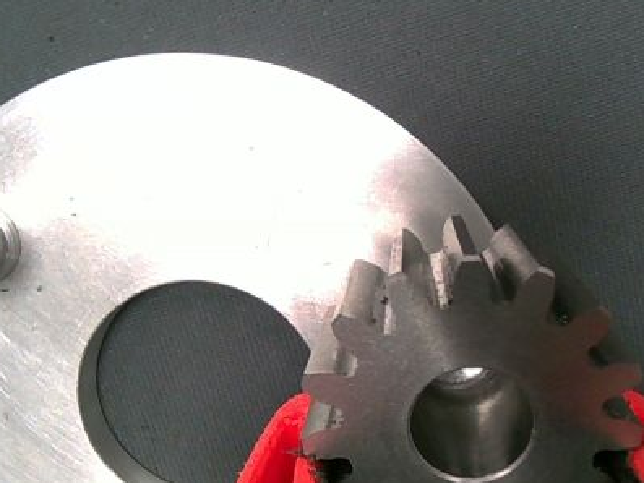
Depth reading at the disc located at <159, 182> in centimeters? Round it.
around 12 centimetres

Between the spot at pixel <545, 106> and the spot at pixel <466, 316>, which is further from where the shot was taken?
the spot at pixel <545, 106>

Estimate the camera's range to the spot at pixel <119, 321>. I need it in centimeters. Round it.
around 13 centimetres

Estimate how far from the lens the spot at pixel <28, 252> is. I need it in centimeters. Round it.
around 13 centimetres

Report the point-to-point distance between the disc located at <159, 182> and the spot at pixel <466, 316>. I need it in centimeters. Round it.
around 7 centimetres

Estimate how far from the lens the spot at pixel <474, 174> is. I need it in centimeters. Round it.
around 12 centimetres

Could you check if the spot at pixel <167, 222> is closer to the camera than 7 centimetres?
no

